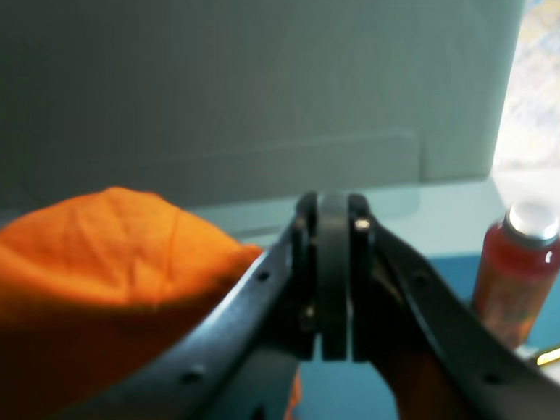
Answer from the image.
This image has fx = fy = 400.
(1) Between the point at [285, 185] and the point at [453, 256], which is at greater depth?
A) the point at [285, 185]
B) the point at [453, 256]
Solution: A)
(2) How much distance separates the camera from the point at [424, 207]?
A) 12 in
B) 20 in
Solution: B)
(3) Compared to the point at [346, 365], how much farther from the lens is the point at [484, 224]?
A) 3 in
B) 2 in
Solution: A)
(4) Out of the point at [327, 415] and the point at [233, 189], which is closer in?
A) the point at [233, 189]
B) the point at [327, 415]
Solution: B)
